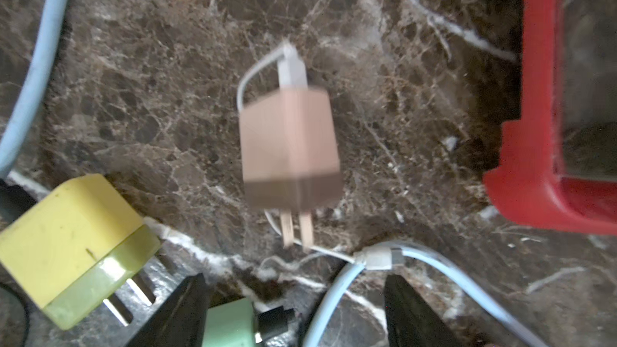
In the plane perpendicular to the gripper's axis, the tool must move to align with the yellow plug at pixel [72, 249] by 3.4 inches to the left and 0.3 inches up.
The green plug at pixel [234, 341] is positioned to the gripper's left.
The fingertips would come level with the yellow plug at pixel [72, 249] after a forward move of 0.5 inches.
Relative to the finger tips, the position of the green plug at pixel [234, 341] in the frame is lower.
